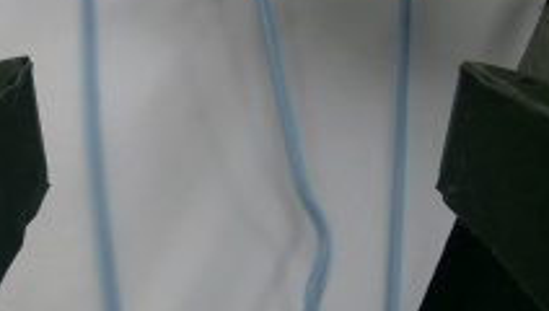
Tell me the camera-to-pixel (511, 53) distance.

Somewhere near 28.0 cm.

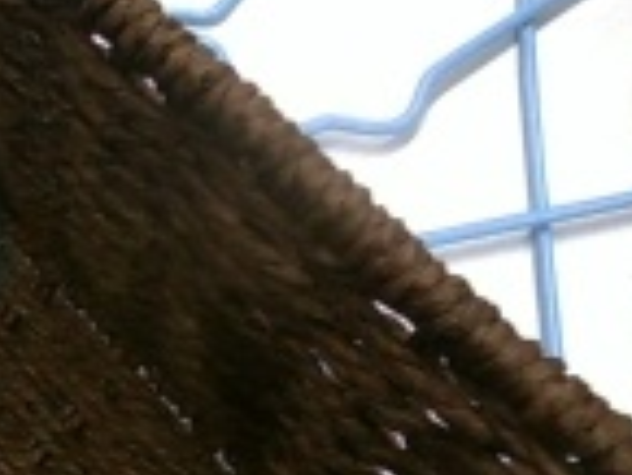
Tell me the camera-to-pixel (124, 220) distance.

Somewhere near 15.3 cm.

